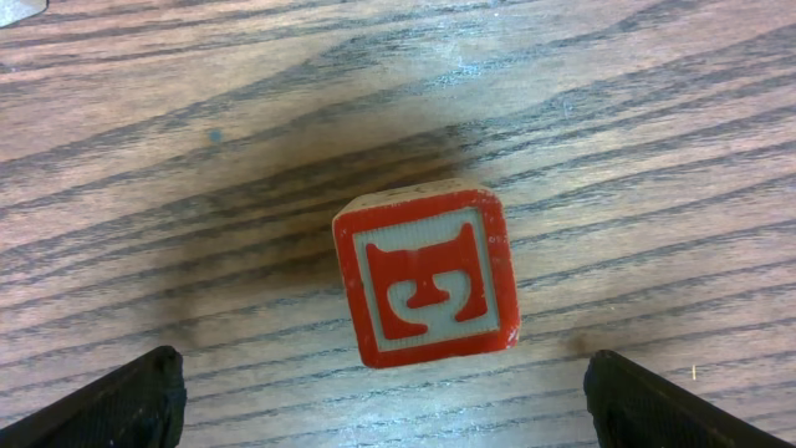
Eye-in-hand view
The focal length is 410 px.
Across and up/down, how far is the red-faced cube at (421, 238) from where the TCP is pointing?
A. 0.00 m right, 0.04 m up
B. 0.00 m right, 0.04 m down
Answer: A
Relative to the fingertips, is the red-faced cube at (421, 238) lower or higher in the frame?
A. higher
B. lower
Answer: A
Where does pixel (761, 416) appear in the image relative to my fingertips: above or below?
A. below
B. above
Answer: A
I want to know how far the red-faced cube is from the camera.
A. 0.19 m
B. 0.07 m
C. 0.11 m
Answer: B
